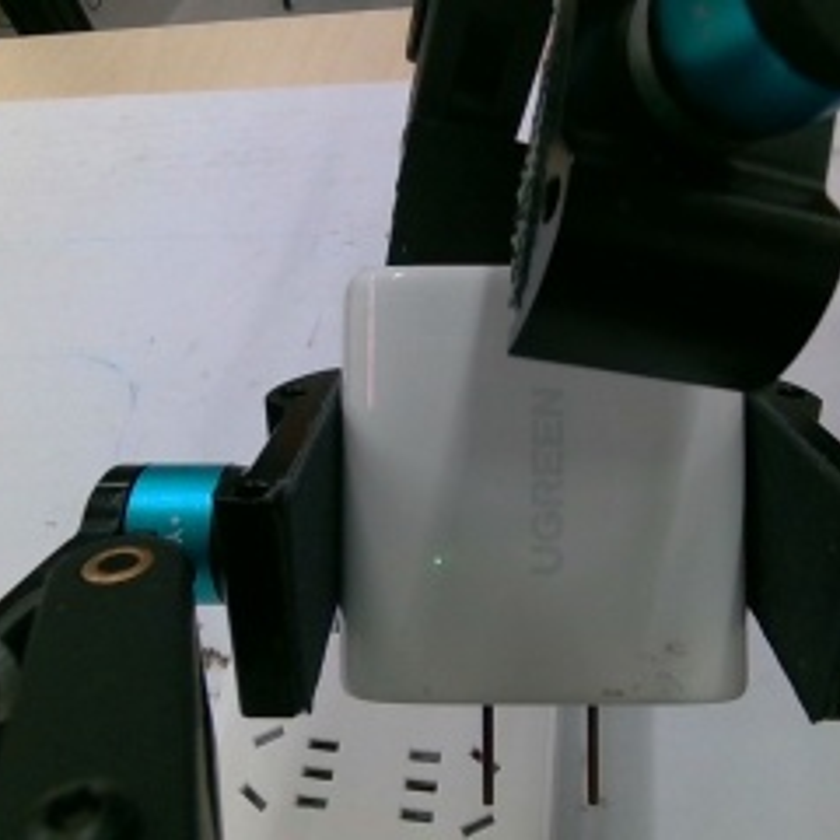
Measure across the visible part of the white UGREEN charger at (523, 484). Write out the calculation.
Real size ≈ 4.0 cm
Opposite edges: (348, 484), (740, 484)
Size in the image = 740 - 348 = 392 px
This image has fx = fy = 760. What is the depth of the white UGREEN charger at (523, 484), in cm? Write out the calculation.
Distance from the camera = focal length * real size / size in the image = 760 * 4.0 / 392 = 7.8 cm
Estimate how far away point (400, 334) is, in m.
0.078
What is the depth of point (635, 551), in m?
0.076
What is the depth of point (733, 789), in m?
0.193
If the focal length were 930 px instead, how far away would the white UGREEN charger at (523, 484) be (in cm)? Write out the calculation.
Distance from the camera = focal length * real size / size in the image = 930 * 4.0 / 392 = 9.5 cm
